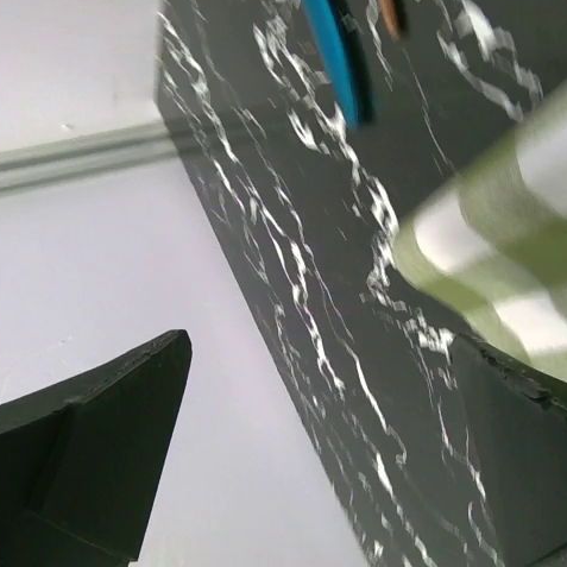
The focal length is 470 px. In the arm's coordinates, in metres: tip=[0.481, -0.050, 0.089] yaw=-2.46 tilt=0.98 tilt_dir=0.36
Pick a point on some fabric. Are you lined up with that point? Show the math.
Fabric: pixel (564, 245)
Where the gripper would land if lowered vertically: (450, 286)
Error right in the image ≈ 0.035 m
Error up in the image ≈ 0.033 m
Image right, in the arm's axes = (cos(yaw), sin(yaw)) = (cos(-2.46), sin(-2.46)) = (-0.777, -0.630)
Image up, in the arm's axes = (-sin(yaw), cos(yaw)) = (0.630, -0.777)
Move = error right × image right + error up × image up = 0.035 × (-0.777, -0.630) + 0.033 × (0.630, -0.777) = (-0.006, -0.048) m
Goal = tip + move = (0.481, -0.050) + (-0.006, -0.048) = (0.475, -0.098) m
Length of the move = √((-0.006)² + (-0.048)²) = 0.048 m
Lined up (within 0.02 m)? 0.048 ≥ 0.02, so no
